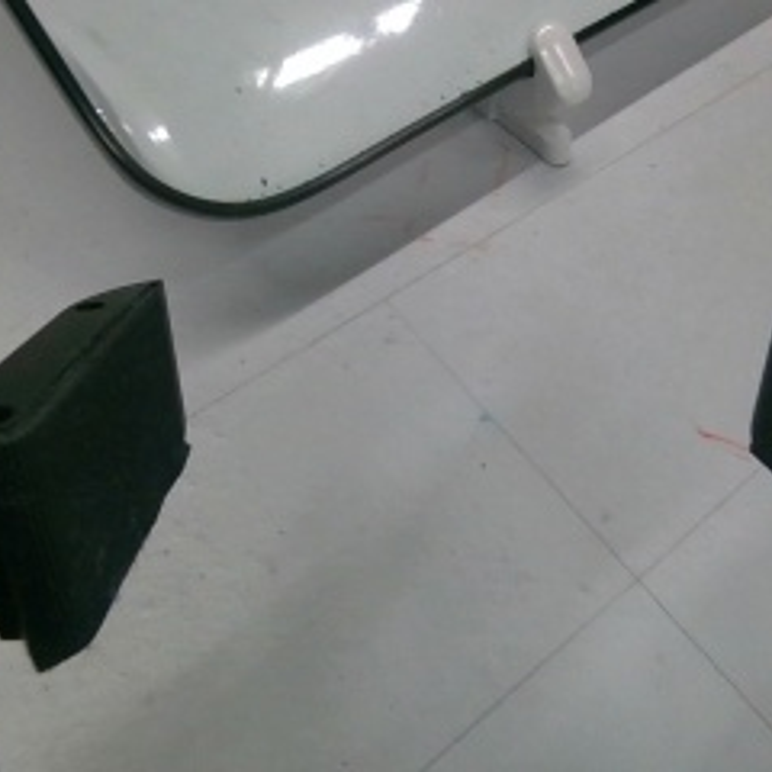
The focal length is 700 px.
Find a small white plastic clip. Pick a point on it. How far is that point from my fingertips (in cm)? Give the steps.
Where the fingertips would meet: pixel (458, 356), depth ≈ 10.8 cm
Small white plastic clip: pixel (529, 107), depth ≈ 20.2 cm
Forward = object depth - fingertip depth = 20.2 - 10.8 = 9.4 cm
Right of the fingertips ≈ 2.4 cm
Down from the fingertips ≈ -7.6 cm
Total distance = sqrt(forward^2 + right^2 + down^2) = sqrt(9.4^2 + 2.4^2 + (-7.6)^2) = 12.3 cm
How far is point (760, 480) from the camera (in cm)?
16.4
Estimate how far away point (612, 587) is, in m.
0.151
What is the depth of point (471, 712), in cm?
13.8
